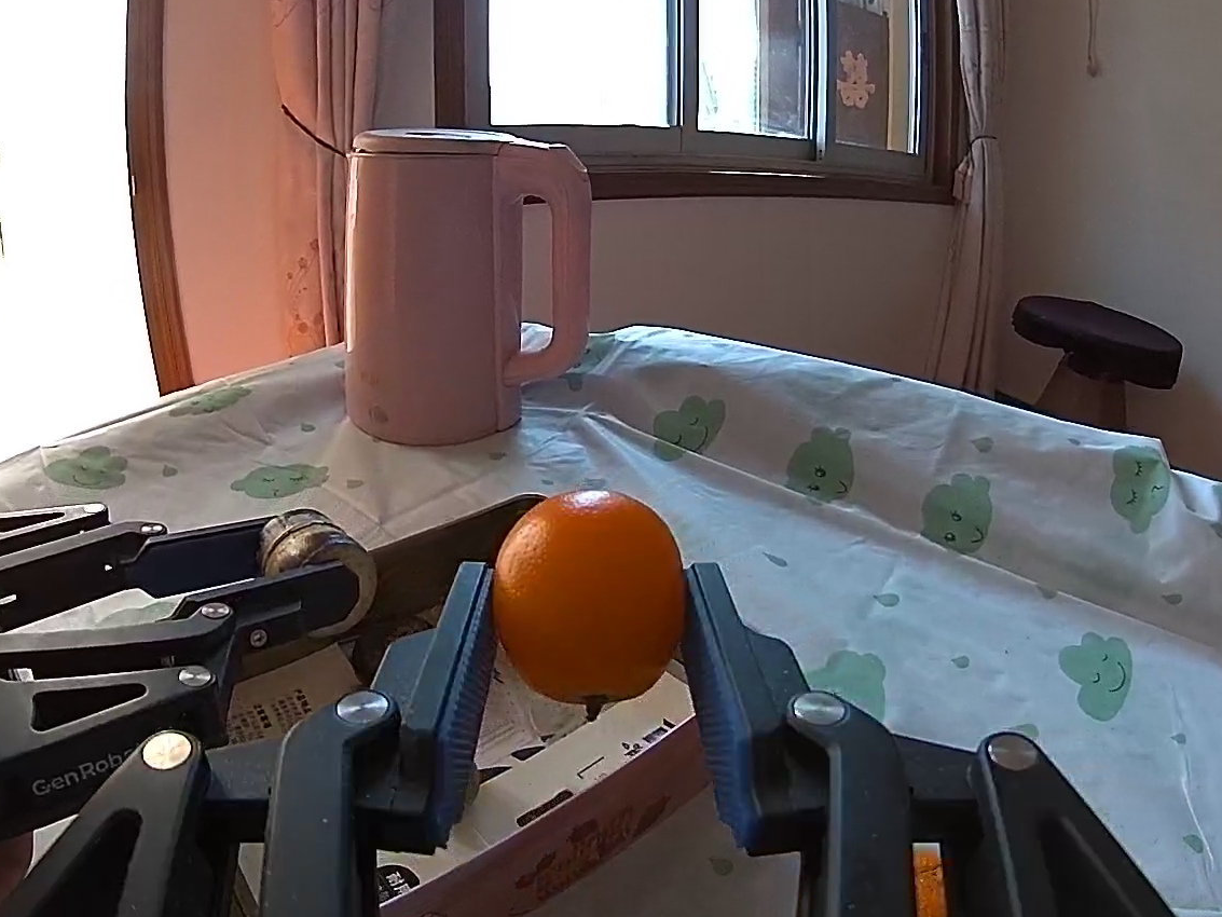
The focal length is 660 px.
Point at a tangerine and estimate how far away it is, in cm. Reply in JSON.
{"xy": [589, 570], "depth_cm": 10.6}
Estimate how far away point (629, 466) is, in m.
0.422
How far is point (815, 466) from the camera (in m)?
0.400
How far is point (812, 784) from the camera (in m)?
0.069
